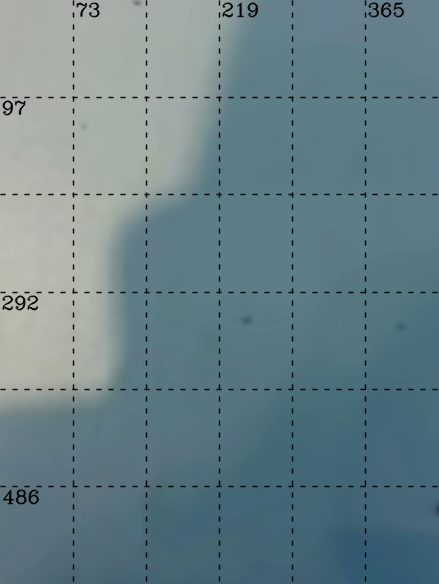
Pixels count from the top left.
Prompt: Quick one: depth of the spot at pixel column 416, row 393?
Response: 14.7 centimeters

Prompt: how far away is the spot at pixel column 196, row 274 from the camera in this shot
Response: 15.5 centimeters

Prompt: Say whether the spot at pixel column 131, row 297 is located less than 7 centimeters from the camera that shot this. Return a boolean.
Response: false

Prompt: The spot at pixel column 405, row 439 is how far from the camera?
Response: 14.8 centimeters

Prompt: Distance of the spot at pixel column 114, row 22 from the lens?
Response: 15.6 centimeters

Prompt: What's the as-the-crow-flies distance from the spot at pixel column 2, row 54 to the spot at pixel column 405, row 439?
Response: 8.9 centimeters

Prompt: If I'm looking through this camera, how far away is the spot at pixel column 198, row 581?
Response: 15.9 centimeters

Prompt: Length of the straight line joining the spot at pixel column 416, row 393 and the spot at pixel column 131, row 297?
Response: 4.7 centimeters

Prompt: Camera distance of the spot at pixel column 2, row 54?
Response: 16.2 centimeters

